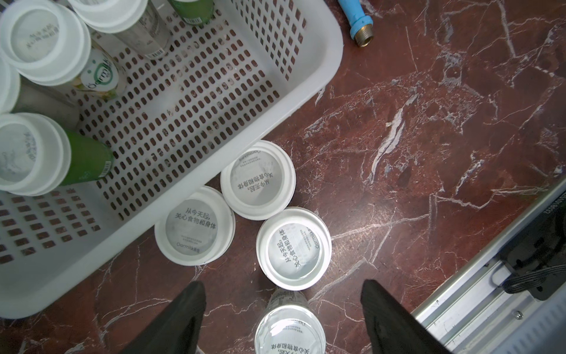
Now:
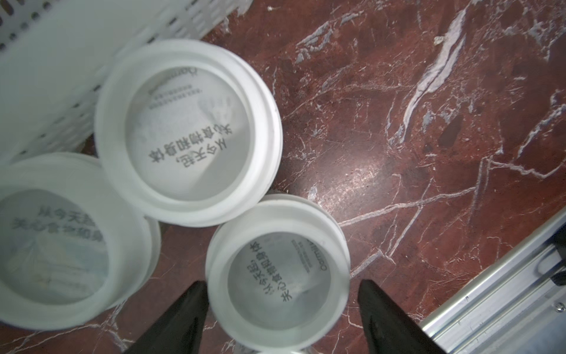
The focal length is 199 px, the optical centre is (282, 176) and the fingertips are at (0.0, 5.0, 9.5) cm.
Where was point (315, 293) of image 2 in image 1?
[313, 262]
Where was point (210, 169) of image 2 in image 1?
[261, 193]
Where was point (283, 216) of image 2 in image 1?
[295, 215]
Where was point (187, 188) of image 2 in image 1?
[252, 201]
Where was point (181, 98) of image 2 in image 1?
[252, 162]
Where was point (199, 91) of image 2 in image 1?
[260, 159]
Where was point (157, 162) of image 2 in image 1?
[240, 189]
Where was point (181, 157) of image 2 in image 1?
[250, 187]
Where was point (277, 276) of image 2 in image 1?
[292, 251]
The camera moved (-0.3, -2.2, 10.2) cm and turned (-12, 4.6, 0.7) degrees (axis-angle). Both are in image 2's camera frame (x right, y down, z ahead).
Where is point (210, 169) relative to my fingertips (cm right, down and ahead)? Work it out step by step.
Same point in image 1: (261, 193)
Lens distortion: small
Without the rotation = (261, 193) rotated by (12, -4.6, -0.7) degrees = (244, 151)
Disparity in x = 244 - 210 = 34 px
Pixels from centre = 244 - 282 = -38 px
Depth = (focal length · move right - pixels from centre · move ahead) / disparity = (199 · (-0.3) - (-38) · 10.2) / 34 = (-59.7 - (-387.6)) / 34 = 327.9 / 34 = 9.6 cm
Right of the camera = (x - centre x) · depth / focal length = (210 - 282) · 9.6 / 199 = -3.5 cm
Down from the camera = (y - centre y) · depth / focal length = (169 - 176) · 9.6 / 199 = -0.3 cm
From the fingertips = (right, down, depth) - fingertips = (-3.5, -0.3, 9.6) - (0.0, 5.0, 9.5) = (-3.5, -5.3, 0.1) cm
Between the fingers? no
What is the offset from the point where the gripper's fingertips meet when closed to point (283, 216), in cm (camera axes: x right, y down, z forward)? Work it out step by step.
Same point in image 1: (295, 215)
Lens distortion: small, but non-square pixels can throw off triangulation
Depth by eye ≈ 8.5 cm
Right of the camera = (x - centre x) · depth / focal length = (283 - 282) · 8.5 / 199 = 0.0 cm
Down from the camera = (y - centre y) · depth / focal length = (216 - 176) · 8.5 / 199 = 1.7 cm
From the fingertips = (right, down, depth) - fingertips = (0.0, 1.7, 8.5) - (0.0, 5.0, 9.5) = (0.0, -3.3, -1.0) cm
Between the fingers? no
